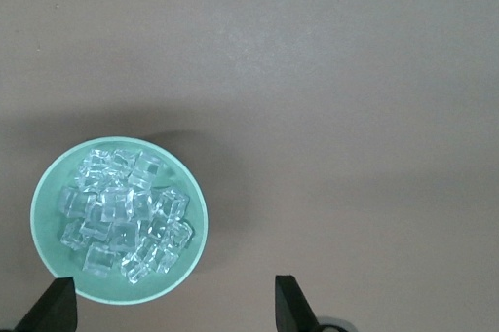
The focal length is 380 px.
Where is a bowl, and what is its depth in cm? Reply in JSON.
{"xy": [64, 262], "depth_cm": 30.9}
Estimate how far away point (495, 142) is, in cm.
33.2
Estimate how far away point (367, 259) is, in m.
0.350
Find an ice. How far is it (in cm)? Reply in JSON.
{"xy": [98, 259], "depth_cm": 31.7}
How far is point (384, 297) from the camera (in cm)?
35.7
